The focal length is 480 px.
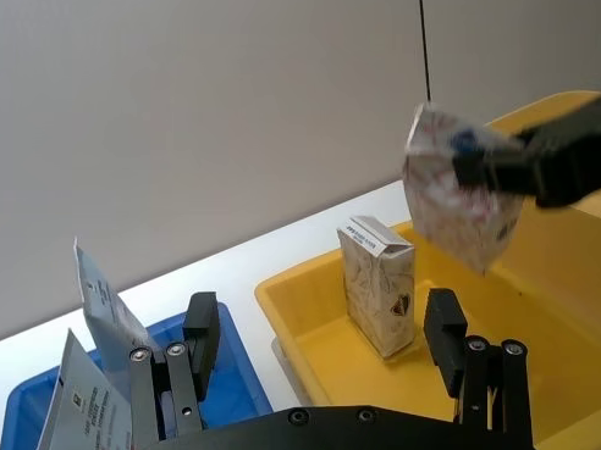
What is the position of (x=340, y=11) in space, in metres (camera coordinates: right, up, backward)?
(0.045, 0.243, -0.559)

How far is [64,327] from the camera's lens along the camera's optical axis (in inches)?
20.85

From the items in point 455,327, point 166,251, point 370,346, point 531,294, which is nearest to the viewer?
point 455,327

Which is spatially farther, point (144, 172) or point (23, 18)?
point (144, 172)

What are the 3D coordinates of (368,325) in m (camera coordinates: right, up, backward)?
(0.059, -0.088, -0.417)

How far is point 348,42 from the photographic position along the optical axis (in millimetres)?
581

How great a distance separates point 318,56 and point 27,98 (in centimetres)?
31.0

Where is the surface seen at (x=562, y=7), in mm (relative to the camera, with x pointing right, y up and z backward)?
(377, 313, -699)

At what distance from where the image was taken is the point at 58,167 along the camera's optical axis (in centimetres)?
49.7

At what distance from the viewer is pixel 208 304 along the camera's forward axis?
16.8 centimetres

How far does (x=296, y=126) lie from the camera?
1.961 ft

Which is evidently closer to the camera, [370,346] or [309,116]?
[370,346]

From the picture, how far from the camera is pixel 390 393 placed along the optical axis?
0.377 meters

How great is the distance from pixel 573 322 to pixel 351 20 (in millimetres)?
417

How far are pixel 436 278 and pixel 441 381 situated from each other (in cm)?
11.0

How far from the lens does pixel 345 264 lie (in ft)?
1.379

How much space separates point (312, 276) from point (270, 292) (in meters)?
0.040

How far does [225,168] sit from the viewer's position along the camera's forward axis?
581 mm

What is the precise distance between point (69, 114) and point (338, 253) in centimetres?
29.9

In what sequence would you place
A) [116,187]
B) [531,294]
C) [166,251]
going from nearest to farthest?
[531,294] → [116,187] → [166,251]

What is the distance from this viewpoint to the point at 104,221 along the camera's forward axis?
542 mm

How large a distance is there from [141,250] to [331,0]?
1.188 feet

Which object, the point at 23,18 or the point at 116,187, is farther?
the point at 116,187
